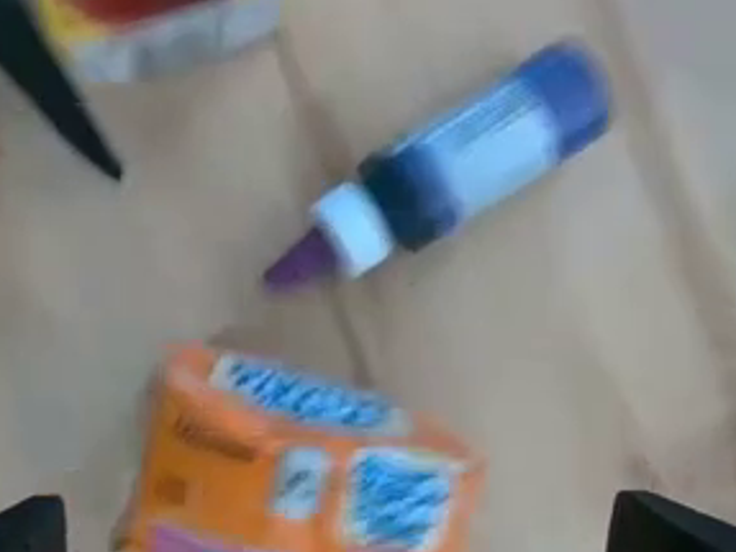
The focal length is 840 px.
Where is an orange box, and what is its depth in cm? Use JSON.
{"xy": [303, 501], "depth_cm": 15.8}
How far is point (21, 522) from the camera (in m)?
0.097
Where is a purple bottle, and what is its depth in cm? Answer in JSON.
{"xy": [452, 170], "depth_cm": 25.4}
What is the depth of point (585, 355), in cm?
29.0
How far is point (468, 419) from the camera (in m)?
0.288
